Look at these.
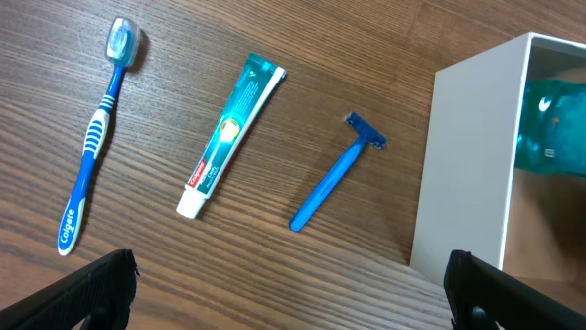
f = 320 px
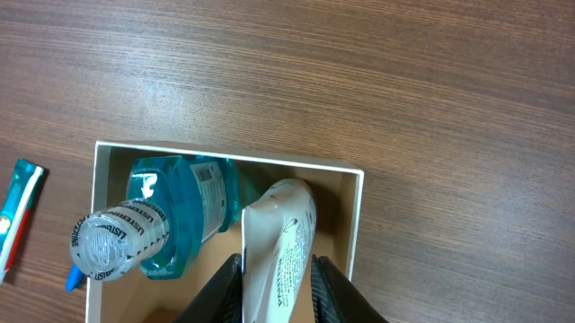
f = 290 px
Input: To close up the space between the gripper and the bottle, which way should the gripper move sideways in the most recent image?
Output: left
